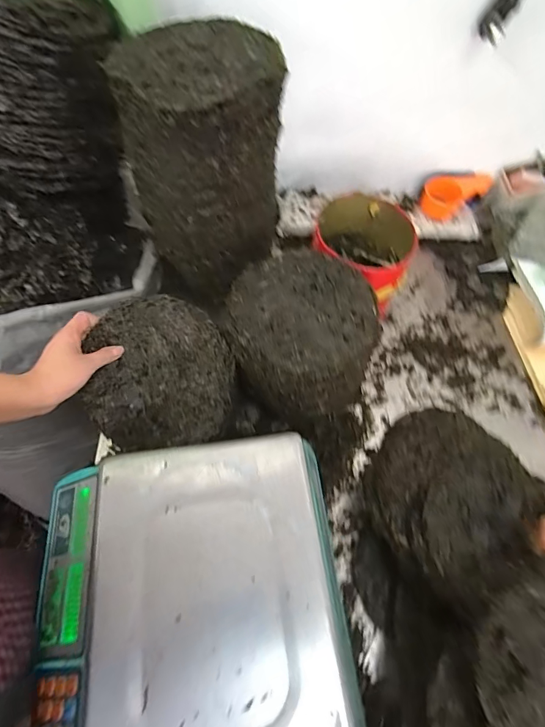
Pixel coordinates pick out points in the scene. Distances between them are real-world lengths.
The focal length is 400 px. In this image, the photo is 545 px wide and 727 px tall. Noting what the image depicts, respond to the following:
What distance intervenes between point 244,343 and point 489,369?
1.595 ft

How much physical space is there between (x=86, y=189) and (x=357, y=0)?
51.5 cm

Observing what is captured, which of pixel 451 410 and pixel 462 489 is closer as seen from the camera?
pixel 462 489

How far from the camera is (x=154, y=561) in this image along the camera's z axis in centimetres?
41.4

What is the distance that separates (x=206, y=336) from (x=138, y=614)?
333 millimetres

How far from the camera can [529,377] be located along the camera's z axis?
73.2cm

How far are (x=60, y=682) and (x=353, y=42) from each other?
956mm

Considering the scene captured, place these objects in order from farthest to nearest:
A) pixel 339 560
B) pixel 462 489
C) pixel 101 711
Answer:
pixel 339 560, pixel 462 489, pixel 101 711

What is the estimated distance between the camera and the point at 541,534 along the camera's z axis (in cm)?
43.1

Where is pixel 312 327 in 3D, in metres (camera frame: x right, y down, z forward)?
(0.053, -0.048, 0.537)

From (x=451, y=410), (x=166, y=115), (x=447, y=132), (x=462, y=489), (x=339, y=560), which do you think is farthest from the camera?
(x=447, y=132)

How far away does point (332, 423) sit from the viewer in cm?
65.7

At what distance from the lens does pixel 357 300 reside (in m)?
0.557

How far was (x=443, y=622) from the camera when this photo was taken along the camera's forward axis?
18.17 inches

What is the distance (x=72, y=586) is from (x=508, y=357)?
77.0cm

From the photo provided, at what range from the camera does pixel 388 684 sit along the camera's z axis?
19.84 inches

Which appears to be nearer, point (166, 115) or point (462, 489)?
point (166, 115)

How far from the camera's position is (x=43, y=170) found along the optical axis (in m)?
0.595

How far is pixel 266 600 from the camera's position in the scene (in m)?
0.399

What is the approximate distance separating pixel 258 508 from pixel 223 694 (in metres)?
0.162

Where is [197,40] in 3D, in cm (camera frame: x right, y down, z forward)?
(-9.3, -40.3, 50.3)

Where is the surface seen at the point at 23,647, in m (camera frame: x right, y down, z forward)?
(-0.246, 0.281, 0.399)
